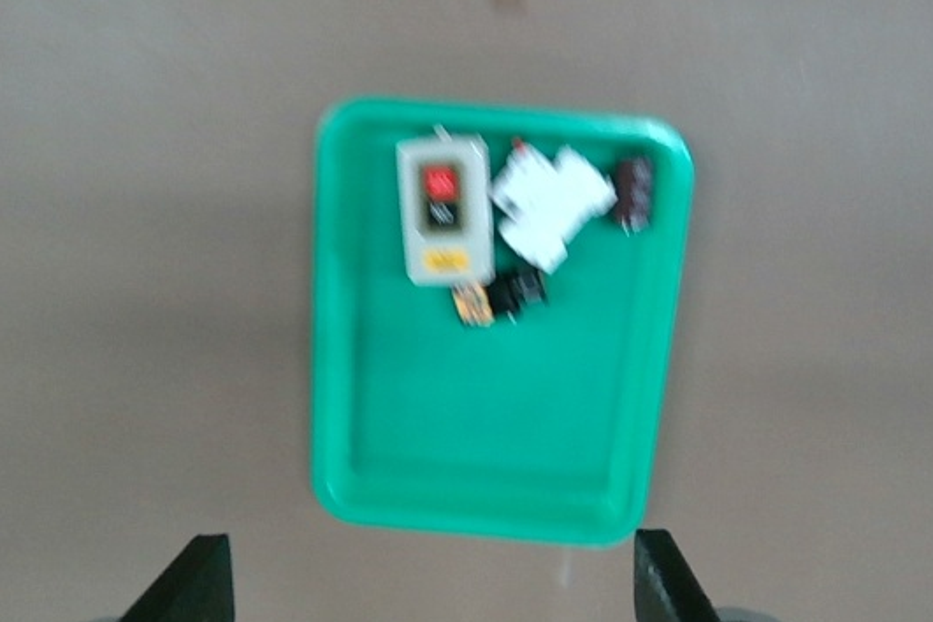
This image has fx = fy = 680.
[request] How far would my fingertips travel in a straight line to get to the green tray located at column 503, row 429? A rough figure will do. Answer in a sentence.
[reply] The gap is 39 cm.
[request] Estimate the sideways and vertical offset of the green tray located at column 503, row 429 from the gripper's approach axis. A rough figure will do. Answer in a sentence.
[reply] It's 3 cm to the right and 9 cm down in the gripper's frame.
